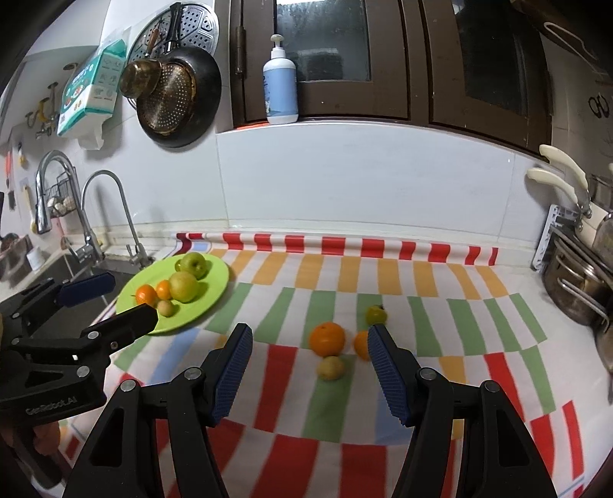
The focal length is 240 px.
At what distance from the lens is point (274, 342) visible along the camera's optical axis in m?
0.28

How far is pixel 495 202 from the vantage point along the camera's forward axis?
1.159 ft

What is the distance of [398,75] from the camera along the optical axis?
0.33 metres

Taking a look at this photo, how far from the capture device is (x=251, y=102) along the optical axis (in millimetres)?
403

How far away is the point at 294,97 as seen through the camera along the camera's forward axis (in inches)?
13.86

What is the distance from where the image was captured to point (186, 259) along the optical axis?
373 mm

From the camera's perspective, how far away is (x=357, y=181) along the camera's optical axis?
399 mm

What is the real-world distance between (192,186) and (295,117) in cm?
26.6

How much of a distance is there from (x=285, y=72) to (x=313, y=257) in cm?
35.7

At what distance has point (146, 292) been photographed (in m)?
0.31

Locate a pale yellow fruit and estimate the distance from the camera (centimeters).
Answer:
(330, 368), 22.3 centimeters

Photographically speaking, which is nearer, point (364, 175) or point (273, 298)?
point (273, 298)

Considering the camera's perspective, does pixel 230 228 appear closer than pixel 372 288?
No

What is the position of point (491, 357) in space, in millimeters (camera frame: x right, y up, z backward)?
(237, -122, -223)

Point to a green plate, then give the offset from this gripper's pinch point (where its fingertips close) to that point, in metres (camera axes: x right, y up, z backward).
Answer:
(215, 280), offset (-0.162, 0.008, -0.249)

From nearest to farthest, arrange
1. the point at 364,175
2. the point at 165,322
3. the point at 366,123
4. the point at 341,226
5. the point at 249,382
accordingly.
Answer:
the point at 249,382, the point at 165,322, the point at 366,123, the point at 364,175, the point at 341,226

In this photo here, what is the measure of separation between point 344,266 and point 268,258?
14.6 centimetres

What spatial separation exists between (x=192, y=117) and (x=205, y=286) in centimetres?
31.5

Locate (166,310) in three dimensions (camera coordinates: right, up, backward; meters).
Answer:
(-0.216, -0.071, -0.303)

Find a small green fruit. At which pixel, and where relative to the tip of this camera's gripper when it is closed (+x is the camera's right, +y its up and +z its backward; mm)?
[376, 315], offset (82, -29, -157)
